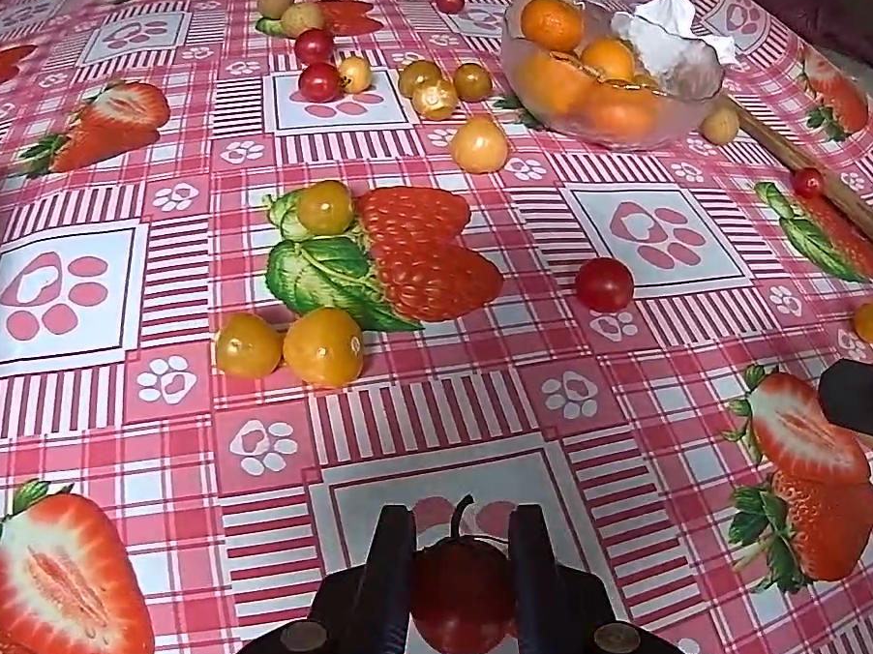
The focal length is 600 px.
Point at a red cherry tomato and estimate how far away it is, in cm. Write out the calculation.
Location: (604, 282)
Opposite edges: (574, 284), (633, 284)
Size in pixels = 633 - 574 = 59 px
Actual size ~ 2.2 cm
Depth = focal length * actual size / size in pixels = 600 * 2.2 / 59 = 22.4 cm
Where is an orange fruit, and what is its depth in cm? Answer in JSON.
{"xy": [556, 25], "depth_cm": 28.2}
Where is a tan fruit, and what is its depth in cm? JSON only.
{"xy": [303, 16], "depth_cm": 30.7}
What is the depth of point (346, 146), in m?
0.26
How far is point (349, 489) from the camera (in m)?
0.16
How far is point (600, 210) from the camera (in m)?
0.26
